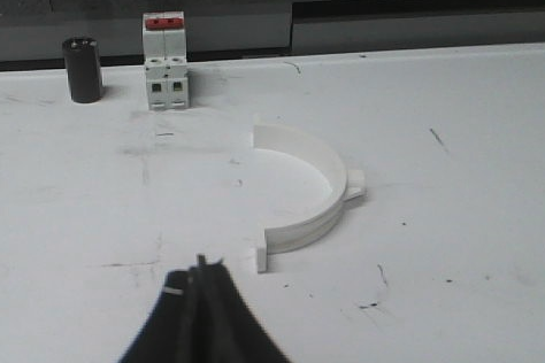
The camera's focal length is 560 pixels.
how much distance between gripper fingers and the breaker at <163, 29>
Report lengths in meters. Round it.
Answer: 0.37 meters
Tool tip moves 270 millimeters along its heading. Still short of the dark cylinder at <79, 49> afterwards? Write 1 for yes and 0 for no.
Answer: 1
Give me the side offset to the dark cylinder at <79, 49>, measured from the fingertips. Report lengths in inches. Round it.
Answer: 4 inches left
